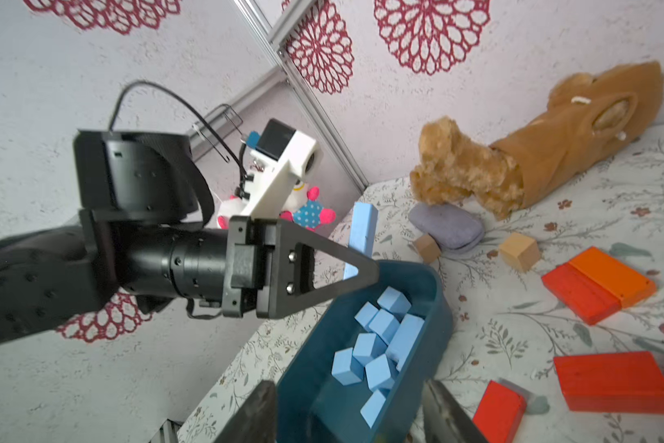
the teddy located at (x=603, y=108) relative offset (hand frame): right: 25.1 cm, then up: 7.6 cm, then forward: 24.1 cm
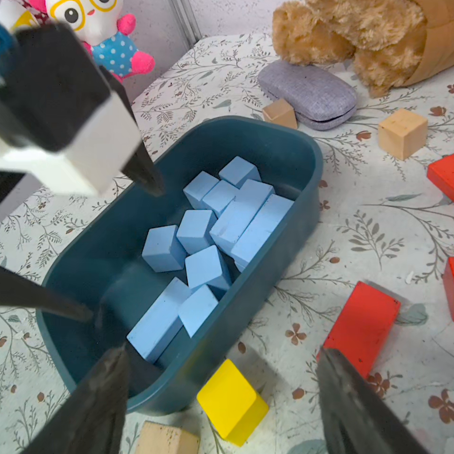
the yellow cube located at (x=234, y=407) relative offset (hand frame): right: 0.6 cm, then down: 10.8 cm, then forward: 5.3 cm
